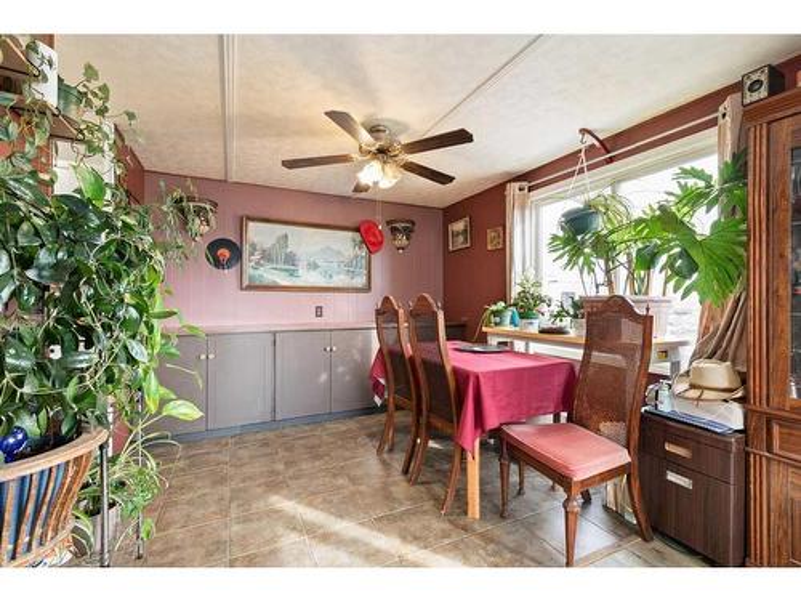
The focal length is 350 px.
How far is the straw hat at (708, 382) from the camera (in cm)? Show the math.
Endpoints: (673, 381), (741, 380)
Actual size ≈ 31.2 cm
Size in pixels = √((741 − 673)² + (381 − 380)²) = 68 px
Depth = focal length × actual size / size in pixels = 350 × 31.2 / 68 = 160.6 cm
